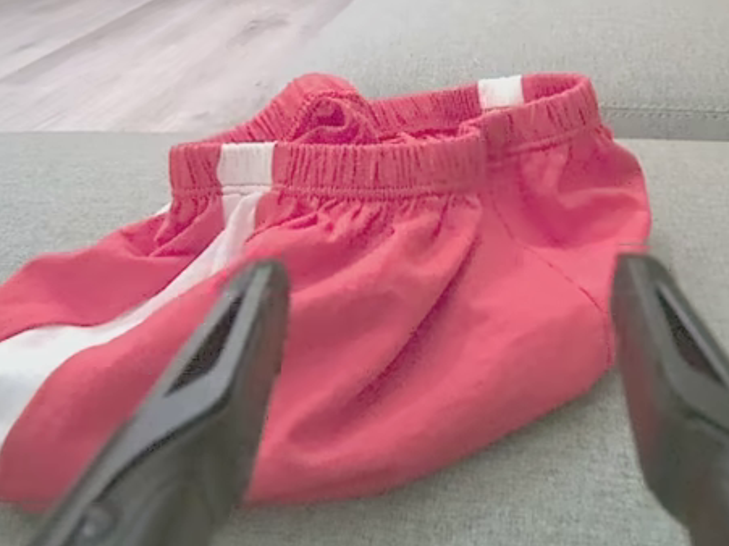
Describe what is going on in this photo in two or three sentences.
A pinkish-red pair of shorts with white side stripes and a gathered elastic waistband lies loosely on a grey upholstered surface. Two dark gripper fingers reach in from the bottom left and right, on either side of the fabric. Pale, wood-look planks are visible in the upper left corner.
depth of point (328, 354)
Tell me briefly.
The camera is separated from point (328, 354) by 217 millimetres.
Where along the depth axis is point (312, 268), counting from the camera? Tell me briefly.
Along the camera's viewing axis, point (312, 268) is 228 millimetres out.
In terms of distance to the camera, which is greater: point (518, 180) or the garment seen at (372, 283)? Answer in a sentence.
Checking point (518, 180) against the garment seen at (372, 283), the farther from the camera turns out to be point (518, 180).
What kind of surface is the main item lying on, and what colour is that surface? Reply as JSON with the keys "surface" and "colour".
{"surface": "upholstered cushion", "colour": "grey"}
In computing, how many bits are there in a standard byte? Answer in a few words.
Eight bits
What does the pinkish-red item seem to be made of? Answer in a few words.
Soft woven or knit fabric
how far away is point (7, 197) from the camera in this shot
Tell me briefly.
Point (7, 197) lies at roughly 414 millimetres from the camera.
